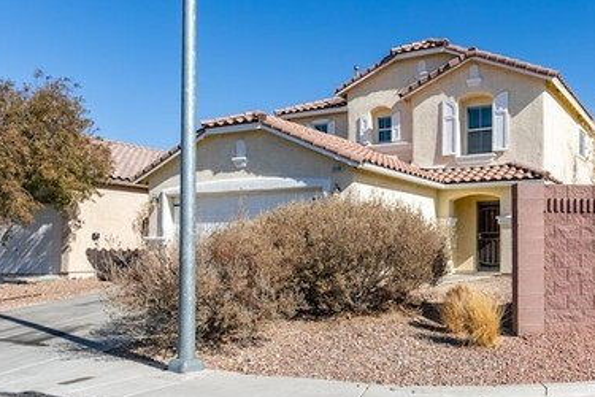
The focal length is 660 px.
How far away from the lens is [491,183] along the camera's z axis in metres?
19.2

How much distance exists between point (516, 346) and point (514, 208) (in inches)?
84.2

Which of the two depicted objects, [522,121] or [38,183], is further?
[522,121]

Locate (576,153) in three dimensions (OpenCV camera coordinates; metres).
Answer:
(10.53, -1.71, 23.94)

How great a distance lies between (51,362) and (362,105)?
17234 mm

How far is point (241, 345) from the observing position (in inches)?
392

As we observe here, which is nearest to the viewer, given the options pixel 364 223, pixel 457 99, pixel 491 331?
pixel 491 331

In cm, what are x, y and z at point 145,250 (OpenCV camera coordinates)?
(-234, 80, 1065)

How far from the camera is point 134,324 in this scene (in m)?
10.7

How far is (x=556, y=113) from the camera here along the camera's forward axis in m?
21.6

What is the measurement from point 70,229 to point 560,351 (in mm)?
17001

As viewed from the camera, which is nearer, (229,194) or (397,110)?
(229,194)

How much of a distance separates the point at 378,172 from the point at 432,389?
9958mm

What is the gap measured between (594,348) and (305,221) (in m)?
5.12

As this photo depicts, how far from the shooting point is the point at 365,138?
2462 cm

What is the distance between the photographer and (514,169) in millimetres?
19395

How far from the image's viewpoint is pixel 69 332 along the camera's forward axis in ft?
39.8

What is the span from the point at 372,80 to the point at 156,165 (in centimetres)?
909

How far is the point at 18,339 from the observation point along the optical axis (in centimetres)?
1181

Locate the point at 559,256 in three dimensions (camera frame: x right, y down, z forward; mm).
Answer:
(4055, 900, 9879)

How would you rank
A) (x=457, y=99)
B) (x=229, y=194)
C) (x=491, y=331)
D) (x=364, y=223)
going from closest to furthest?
(x=491, y=331) → (x=364, y=223) → (x=229, y=194) → (x=457, y=99)

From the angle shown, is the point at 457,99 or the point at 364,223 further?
the point at 457,99

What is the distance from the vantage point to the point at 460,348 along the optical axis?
9.31 metres
